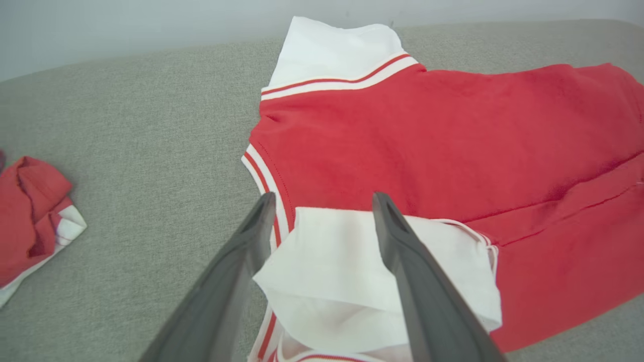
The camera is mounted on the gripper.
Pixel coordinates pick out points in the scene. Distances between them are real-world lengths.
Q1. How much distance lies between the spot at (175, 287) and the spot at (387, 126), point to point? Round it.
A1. 19 cm

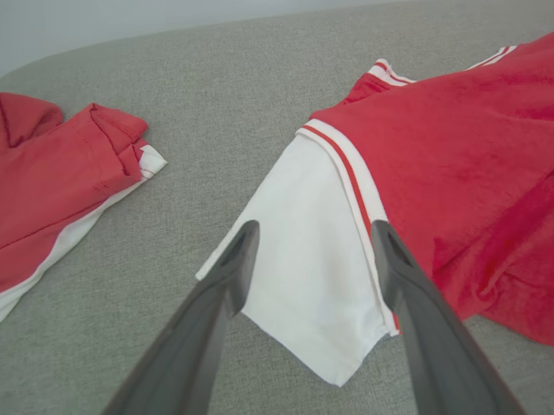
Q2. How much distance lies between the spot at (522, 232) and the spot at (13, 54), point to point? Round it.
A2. 66 cm

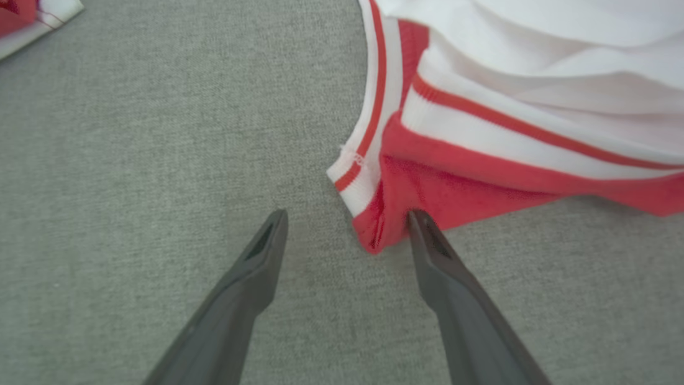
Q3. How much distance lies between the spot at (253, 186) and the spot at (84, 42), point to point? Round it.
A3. 11 cm

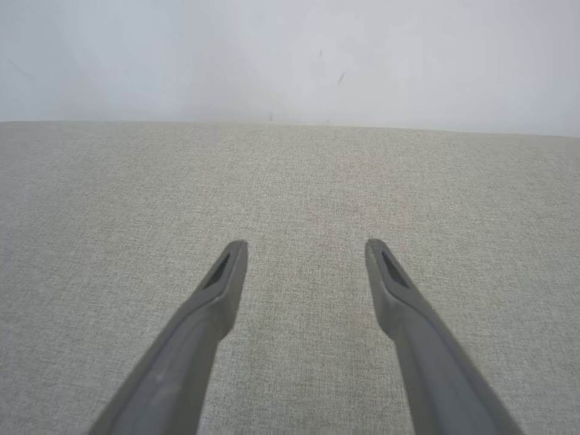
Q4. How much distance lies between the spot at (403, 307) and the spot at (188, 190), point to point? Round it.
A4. 22 cm

